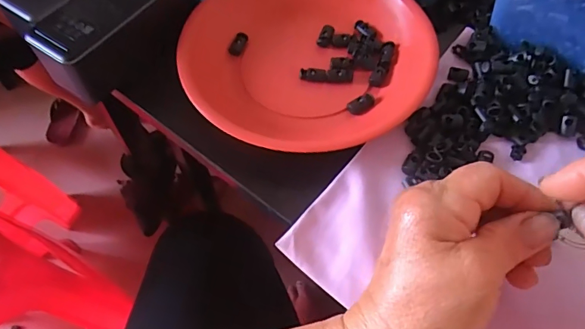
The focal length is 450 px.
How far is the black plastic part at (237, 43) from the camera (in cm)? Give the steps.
Edge pixels: (245, 33), (232, 55)
True span ≈ 2.1 cm
Span in pixels = sqrt((245 - 232)^2 + (55 - 33)^2) = 26 px
Depth = focal length * true span / span in pixels = 450 * 2.1 / 26 = 36.3 cm
